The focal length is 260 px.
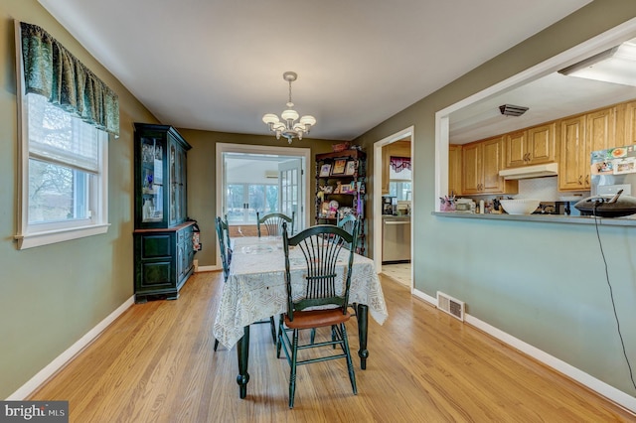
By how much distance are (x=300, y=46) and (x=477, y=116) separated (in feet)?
8.43

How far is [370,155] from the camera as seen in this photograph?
4484 millimetres

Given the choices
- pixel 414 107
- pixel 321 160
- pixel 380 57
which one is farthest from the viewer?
pixel 321 160

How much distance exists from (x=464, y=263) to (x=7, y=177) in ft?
11.5

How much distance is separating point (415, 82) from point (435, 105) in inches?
15.9

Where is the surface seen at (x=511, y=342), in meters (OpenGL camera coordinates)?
(1.60, -1.08, -2.14)

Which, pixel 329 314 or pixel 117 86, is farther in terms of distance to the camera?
pixel 117 86

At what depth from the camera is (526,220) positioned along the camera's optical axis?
2020 millimetres

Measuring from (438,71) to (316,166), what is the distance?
2.74 m

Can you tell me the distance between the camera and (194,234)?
4273mm

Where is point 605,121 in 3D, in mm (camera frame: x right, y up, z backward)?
(3366, 1052, -3021)

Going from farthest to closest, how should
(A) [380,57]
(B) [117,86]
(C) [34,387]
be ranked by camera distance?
1. (B) [117,86]
2. (A) [380,57]
3. (C) [34,387]

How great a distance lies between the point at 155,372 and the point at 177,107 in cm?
313

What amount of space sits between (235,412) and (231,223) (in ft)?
22.4

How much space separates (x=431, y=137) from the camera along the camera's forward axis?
302 cm

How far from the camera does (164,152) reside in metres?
3.34

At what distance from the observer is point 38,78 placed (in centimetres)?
152

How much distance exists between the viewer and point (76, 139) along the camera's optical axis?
6.81 ft

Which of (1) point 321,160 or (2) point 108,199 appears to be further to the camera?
(1) point 321,160

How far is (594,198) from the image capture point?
64.9 inches

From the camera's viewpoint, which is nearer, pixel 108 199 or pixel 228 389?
pixel 228 389

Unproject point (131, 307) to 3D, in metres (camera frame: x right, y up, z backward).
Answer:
(-2.12, -1.09, -2.93)

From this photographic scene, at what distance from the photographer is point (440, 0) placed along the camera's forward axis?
1627mm
